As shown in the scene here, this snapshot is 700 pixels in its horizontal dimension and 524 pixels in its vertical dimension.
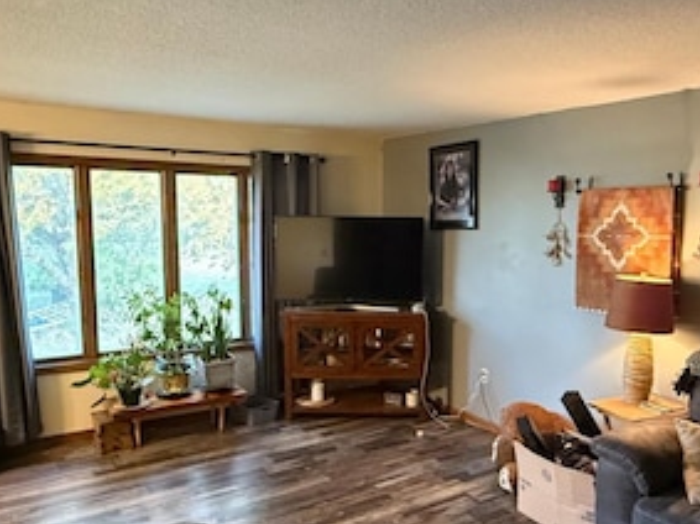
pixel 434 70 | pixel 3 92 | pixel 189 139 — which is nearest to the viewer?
pixel 434 70

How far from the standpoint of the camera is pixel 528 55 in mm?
2584

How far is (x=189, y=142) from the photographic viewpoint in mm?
4764

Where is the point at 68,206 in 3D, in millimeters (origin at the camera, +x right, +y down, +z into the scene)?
(-1867, -360, 4485)

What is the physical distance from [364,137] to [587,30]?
3.31 metres

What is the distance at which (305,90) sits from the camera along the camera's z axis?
11.6ft

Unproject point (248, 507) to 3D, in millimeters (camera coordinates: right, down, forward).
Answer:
(-519, 1333, 3353)

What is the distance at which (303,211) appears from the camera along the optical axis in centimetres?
517

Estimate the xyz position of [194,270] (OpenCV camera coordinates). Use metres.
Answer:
(-1.16, 0.08, 4.96)

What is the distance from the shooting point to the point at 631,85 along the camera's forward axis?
308cm

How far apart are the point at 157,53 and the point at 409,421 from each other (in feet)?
10.2

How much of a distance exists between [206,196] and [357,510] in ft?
8.98

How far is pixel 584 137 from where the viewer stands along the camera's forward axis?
3716mm

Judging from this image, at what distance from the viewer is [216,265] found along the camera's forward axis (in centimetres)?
506

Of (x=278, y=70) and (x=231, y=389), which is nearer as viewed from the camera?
(x=278, y=70)

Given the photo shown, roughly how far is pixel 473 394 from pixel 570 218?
1625mm

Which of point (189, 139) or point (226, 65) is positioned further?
point (189, 139)

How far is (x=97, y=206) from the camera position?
15.0ft

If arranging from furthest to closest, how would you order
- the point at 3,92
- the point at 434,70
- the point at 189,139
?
1. the point at 189,139
2. the point at 3,92
3. the point at 434,70

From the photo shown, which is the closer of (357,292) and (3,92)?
(3,92)

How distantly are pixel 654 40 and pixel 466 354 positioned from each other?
294cm

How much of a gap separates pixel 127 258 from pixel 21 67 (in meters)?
1.72

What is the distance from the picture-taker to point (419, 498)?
11.0 feet
